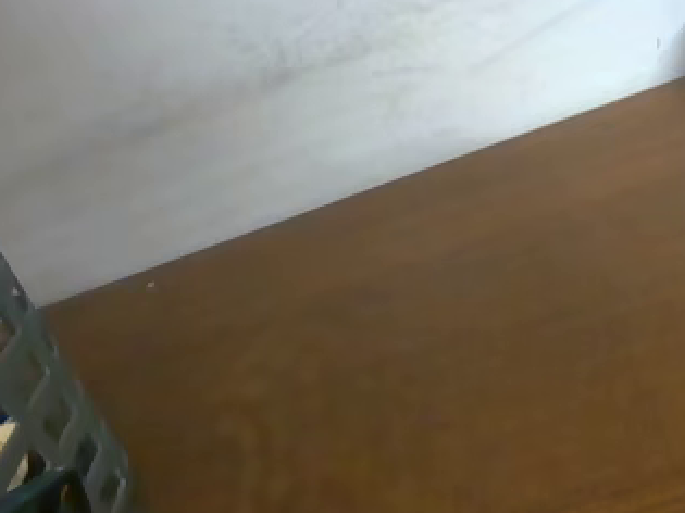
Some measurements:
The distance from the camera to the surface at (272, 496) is 37.1 cm.
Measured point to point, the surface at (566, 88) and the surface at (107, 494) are 45.5 cm apart.
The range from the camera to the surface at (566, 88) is 57.9 cm.
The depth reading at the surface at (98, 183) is 68.8 cm.
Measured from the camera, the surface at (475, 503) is 30.7 cm away.
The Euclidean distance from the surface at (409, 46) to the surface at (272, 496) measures 37.6 cm.
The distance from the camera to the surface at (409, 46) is 58.2 cm.
